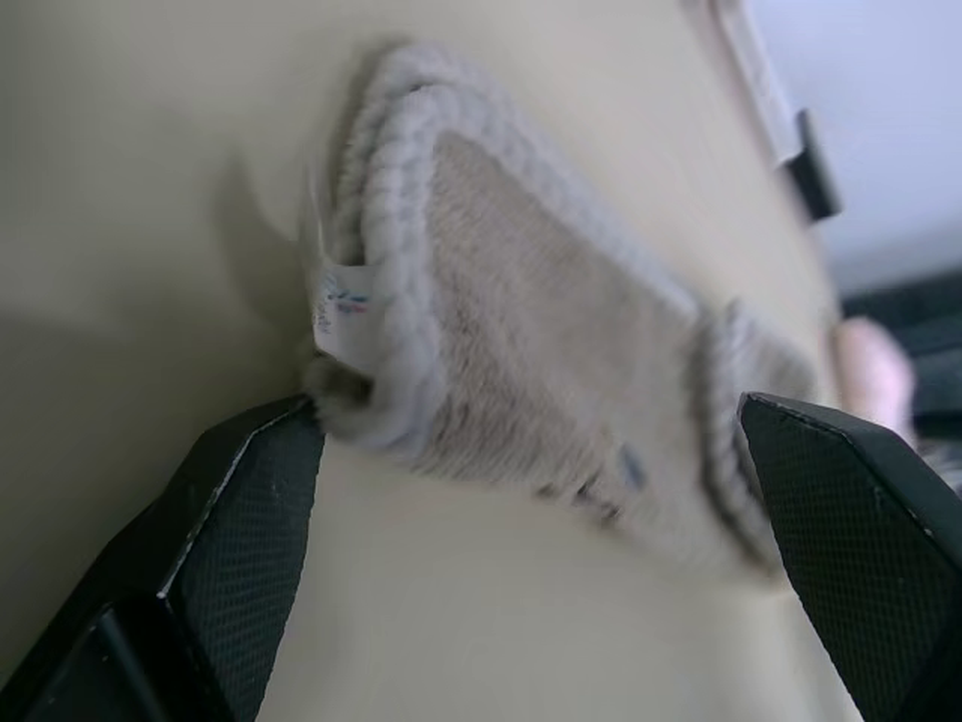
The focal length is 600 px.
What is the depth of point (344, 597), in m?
0.089
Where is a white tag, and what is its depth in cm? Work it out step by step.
Location: (346, 312)
Edges: (313, 315), (378, 321)
Apparent size = sqrt((378 - 313)**2 + (321 - 315)**2) = 65 px
Real size ~ 1.0 cm
Distance from the camera = focal length * real size / apparent size = 600 * 1.0 / 65 = 9.2 cm
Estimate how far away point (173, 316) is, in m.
0.083
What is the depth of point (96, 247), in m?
0.076
